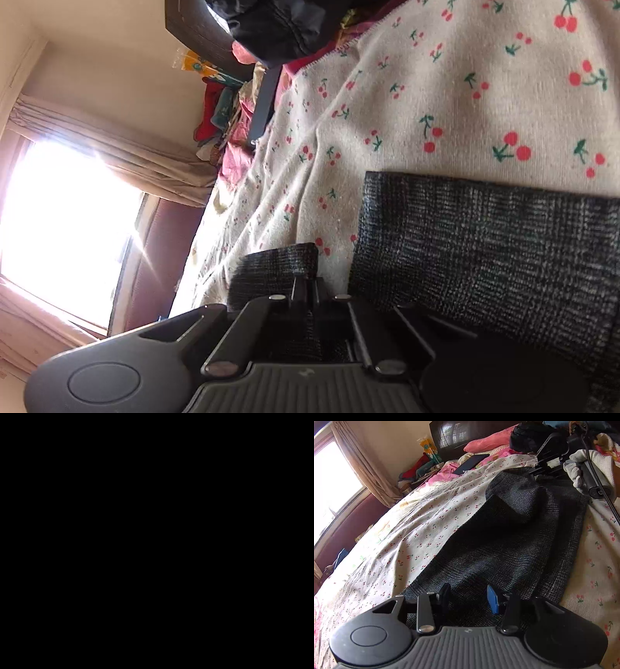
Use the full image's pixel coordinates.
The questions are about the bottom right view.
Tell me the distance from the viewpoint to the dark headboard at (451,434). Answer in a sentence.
The camera is 39.8 in from the dark headboard at (451,434).
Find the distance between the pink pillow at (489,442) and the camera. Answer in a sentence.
Its depth is about 22.2 in.
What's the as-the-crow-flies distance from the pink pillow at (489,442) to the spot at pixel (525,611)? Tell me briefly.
Around 30.9 in, point to point.
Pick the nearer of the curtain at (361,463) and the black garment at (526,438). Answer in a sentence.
The nearer one is the black garment.
